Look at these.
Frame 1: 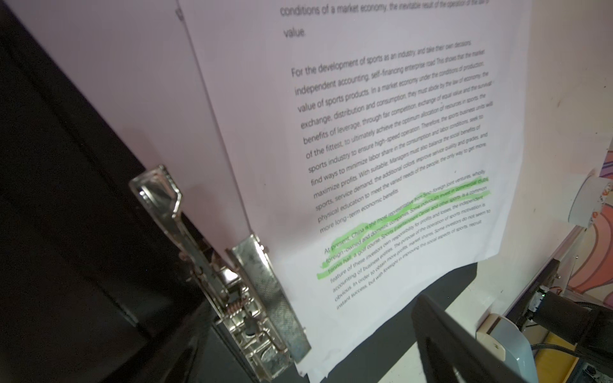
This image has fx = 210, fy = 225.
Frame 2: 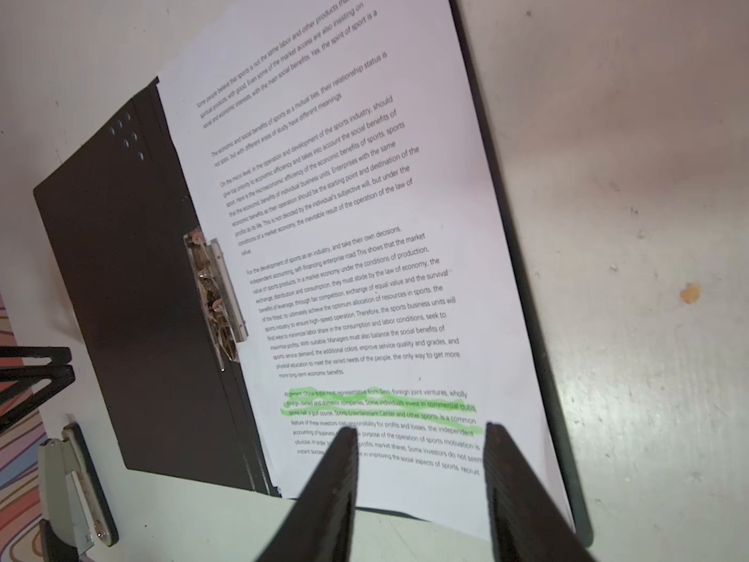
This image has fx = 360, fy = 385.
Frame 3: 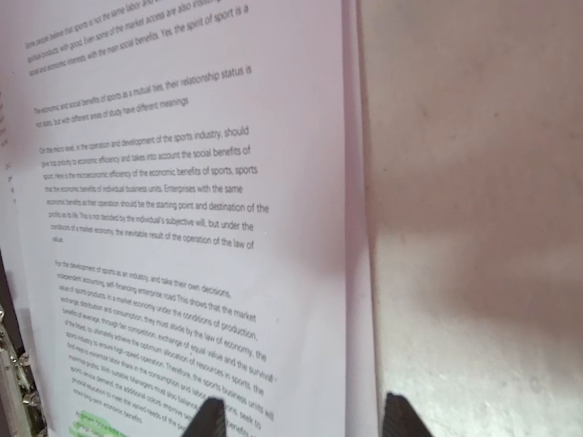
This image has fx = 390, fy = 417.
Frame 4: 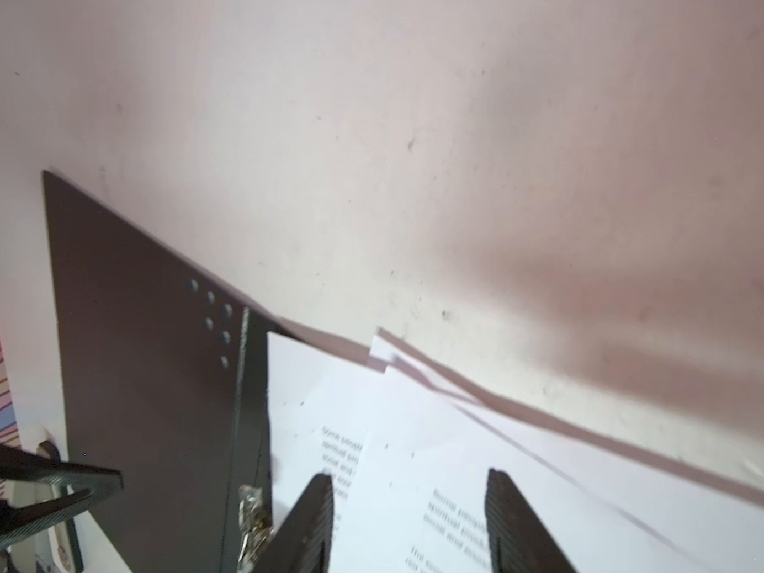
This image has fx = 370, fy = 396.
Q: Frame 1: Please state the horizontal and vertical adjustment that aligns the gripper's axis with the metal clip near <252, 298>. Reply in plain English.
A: 0.023 m left and 0.005 m up, roughly.
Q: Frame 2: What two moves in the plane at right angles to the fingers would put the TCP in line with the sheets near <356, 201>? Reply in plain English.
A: It needs 0.031 m left and 0.018 m up.
